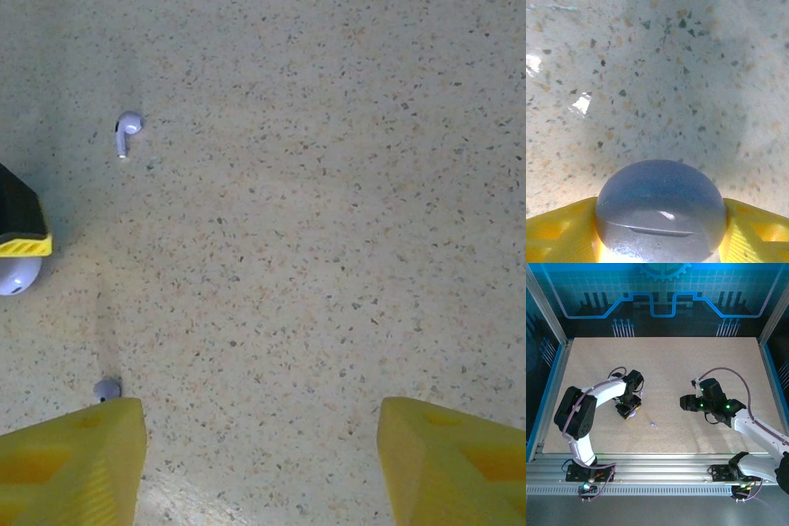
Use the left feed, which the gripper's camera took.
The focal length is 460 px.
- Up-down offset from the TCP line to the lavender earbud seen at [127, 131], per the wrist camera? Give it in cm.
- Up by 0.6 cm
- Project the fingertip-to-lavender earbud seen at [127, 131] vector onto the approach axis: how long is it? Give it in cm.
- 25.7 cm
